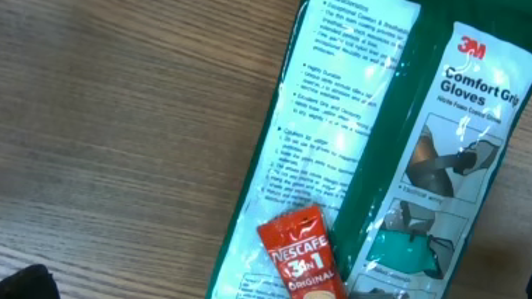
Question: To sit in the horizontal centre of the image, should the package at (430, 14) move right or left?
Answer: left

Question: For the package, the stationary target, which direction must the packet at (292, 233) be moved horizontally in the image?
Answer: right

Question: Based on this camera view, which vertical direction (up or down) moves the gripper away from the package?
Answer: down

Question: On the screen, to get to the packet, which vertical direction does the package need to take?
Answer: down

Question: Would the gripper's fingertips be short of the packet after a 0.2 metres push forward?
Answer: no

